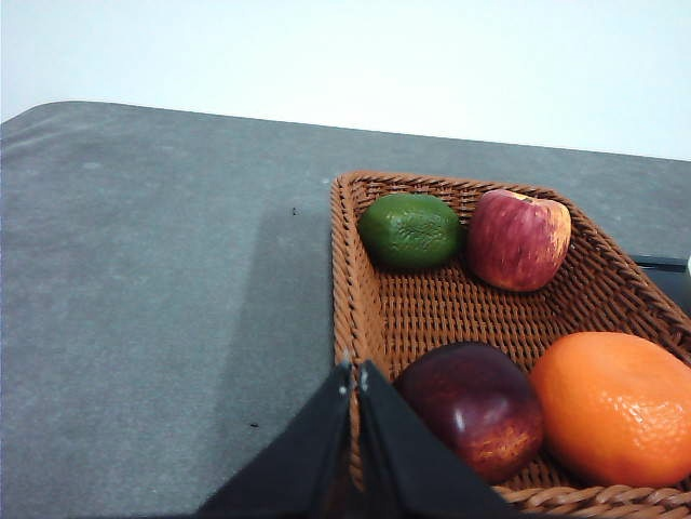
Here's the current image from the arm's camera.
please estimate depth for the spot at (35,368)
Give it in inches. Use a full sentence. Seen from the camera, the spot at (35,368) lies at a depth of 10.7 inches.
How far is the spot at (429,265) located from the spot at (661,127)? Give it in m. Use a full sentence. distance from the spot at (429,265) to the spot at (661,127) is roughly 0.593 metres
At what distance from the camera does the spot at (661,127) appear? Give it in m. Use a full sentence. From the viewpoint of this photo, the spot at (661,127) is 0.746 metres away.
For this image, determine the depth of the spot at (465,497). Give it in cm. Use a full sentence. Measured from the camera, the spot at (465,497) is 7.2 centimetres away.
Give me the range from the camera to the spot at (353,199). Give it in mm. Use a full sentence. Relative to the camera, the spot at (353,199) sits at a depth of 387 millimetres.
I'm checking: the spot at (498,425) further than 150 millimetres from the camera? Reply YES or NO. YES
